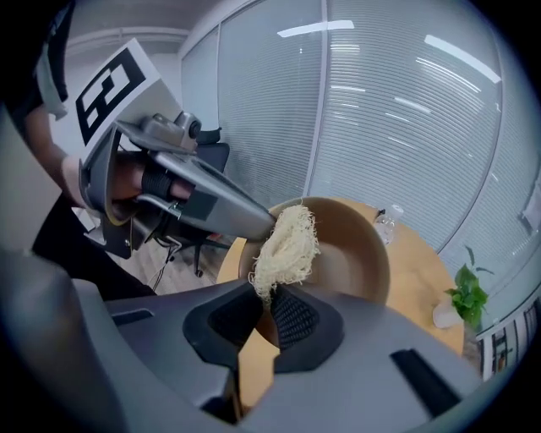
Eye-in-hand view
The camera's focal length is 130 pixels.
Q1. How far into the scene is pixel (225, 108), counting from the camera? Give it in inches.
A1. Looks like 41.0 inches.

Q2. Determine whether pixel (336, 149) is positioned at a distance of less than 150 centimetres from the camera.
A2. Yes

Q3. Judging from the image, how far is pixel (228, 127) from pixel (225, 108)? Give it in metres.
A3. About 0.203 metres.

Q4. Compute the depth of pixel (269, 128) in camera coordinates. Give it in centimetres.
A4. Close to 90.9 centimetres.

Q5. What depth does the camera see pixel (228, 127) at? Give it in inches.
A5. Depth: 44.6 inches.

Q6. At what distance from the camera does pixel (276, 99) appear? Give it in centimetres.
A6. Roughly 75.3 centimetres.

